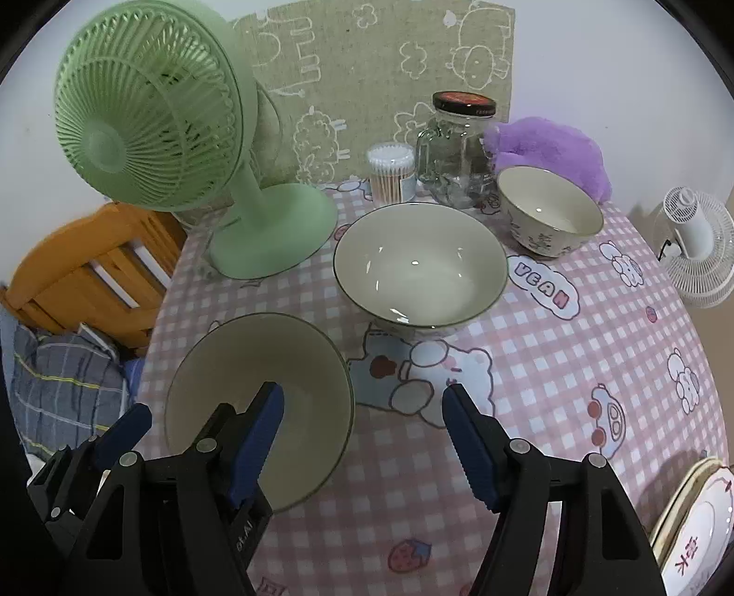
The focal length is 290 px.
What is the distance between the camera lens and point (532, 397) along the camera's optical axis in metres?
0.195

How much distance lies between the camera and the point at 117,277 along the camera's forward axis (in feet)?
1.478

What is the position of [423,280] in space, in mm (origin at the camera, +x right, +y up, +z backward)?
(50, 16, -254)

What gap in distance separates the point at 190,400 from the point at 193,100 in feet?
0.634

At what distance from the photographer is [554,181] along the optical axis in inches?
10.66

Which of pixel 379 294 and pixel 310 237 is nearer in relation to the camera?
pixel 379 294

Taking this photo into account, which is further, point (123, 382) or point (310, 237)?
point (123, 382)

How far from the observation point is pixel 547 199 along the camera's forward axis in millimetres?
279

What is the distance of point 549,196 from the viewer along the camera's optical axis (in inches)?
10.90

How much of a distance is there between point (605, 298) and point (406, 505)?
29.2 cm

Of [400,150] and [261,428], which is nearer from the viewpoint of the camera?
[261,428]

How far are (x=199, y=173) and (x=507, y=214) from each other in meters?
0.279

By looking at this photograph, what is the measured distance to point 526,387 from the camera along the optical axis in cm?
20.1

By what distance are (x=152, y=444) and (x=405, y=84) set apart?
0.506 metres

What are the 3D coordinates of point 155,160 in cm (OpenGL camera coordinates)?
(-14.6, 9.9, -14.3)

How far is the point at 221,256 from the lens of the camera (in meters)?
0.315

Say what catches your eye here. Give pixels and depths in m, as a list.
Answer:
- larger cream bowl [421,266]: 0.252 m
- small flowered bowl [549,215]: 0.280 m
- cloth [542,284]: 0.260 m

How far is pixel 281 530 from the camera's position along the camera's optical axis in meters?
0.152
